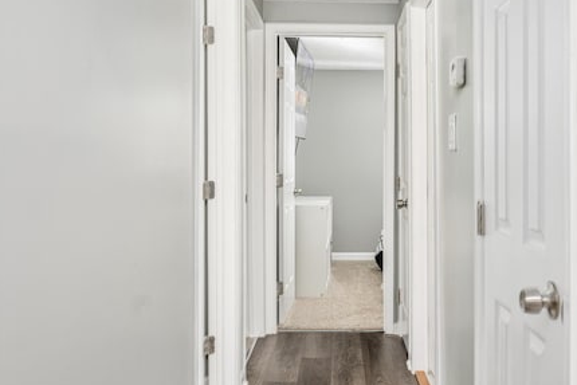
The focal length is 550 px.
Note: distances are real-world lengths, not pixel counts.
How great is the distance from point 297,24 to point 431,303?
2027 mm

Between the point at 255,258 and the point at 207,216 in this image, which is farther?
the point at 255,258

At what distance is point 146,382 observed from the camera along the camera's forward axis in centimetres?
158

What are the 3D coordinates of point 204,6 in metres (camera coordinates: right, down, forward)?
(-0.43, -0.96, 2.82)

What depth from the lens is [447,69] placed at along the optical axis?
2.16 m

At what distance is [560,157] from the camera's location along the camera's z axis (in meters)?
1.07

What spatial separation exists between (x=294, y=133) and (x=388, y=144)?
94 centimetres

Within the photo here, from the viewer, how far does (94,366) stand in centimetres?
124

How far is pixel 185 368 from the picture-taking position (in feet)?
6.34

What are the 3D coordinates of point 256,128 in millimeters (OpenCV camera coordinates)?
(-212, -437, 3721)

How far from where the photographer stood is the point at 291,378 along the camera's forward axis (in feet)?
10.3

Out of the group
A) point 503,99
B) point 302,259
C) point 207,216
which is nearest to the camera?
point 503,99

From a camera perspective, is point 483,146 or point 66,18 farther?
point 483,146

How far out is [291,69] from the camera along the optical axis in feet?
13.7

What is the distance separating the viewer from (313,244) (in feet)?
16.1

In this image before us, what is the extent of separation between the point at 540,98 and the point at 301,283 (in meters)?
3.87

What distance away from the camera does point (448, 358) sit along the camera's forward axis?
2252 mm

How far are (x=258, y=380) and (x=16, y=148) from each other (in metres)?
2.49

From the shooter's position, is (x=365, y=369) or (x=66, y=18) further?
(x=365, y=369)

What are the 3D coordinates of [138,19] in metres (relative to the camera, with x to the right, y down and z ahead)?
(-0.40, -0.46, 1.45)

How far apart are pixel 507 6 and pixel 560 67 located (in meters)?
0.40

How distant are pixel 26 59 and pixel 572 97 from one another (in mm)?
964

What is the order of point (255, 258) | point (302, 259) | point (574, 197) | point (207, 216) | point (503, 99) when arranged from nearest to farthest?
point (574, 197), point (503, 99), point (207, 216), point (255, 258), point (302, 259)
